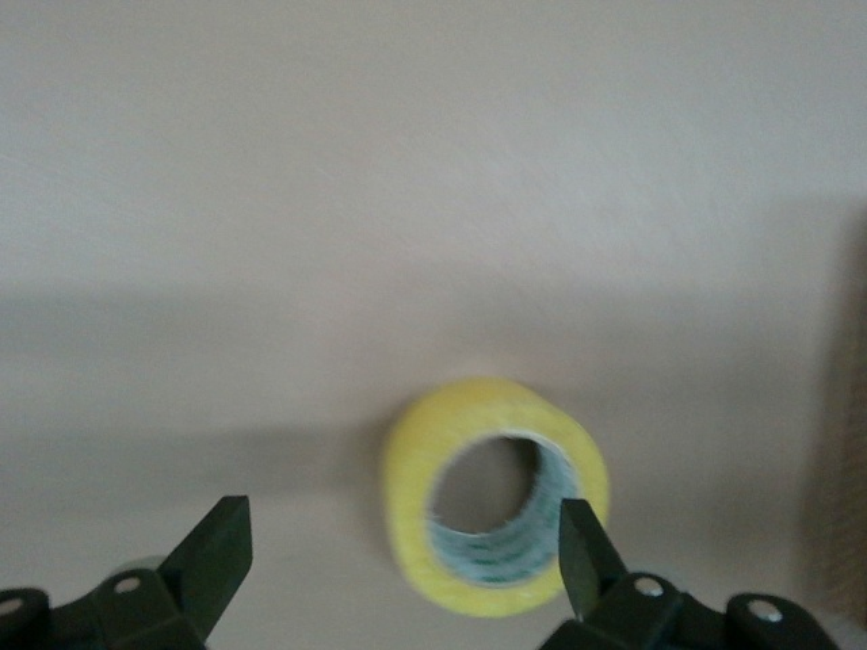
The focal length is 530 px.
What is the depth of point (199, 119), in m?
0.243
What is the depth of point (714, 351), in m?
0.309
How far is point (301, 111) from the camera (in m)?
0.251
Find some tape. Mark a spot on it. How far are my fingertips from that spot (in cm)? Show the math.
Where the fingertips would meet: at (404, 529), depth: about 16.4 cm
Tape: at (501, 572), depth: about 26.5 cm
Ahead = object depth - fingertip depth = 26.5 - 16.4 = 10.1 cm
Right of the fingertips: about 4.3 cm
Down from the fingertips: about 6.0 cm
Straight-line distance = sqrt(ahead^2 + right^2 + down^2) = sqrt(10.1^2 + 4.3^2 + 6.0^2) = 12.5 cm
